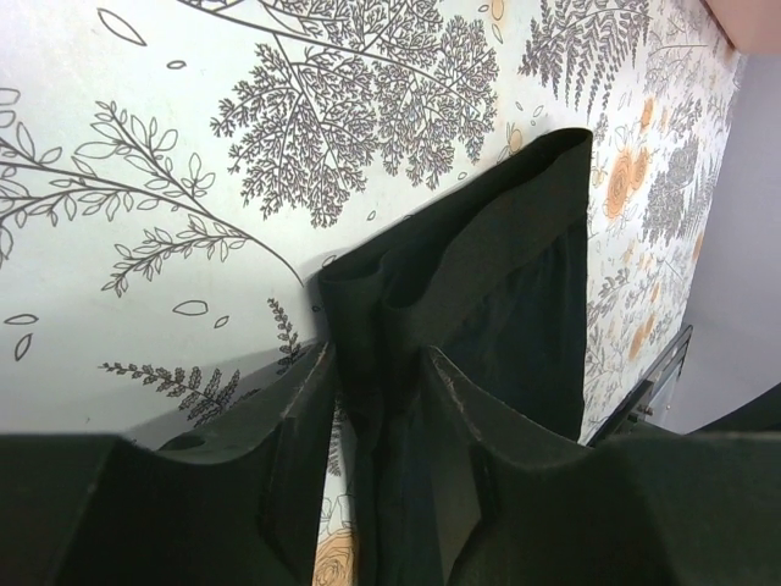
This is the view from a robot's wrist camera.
[request] Compared with the jaws, is the dark fabric at (478, 277) on the left or the right?
[reply] right
[request] how far till the fingertips are even with the dark fabric at (478, 277)
Give it in inches. Leave out the unit.
[reply] 1.6
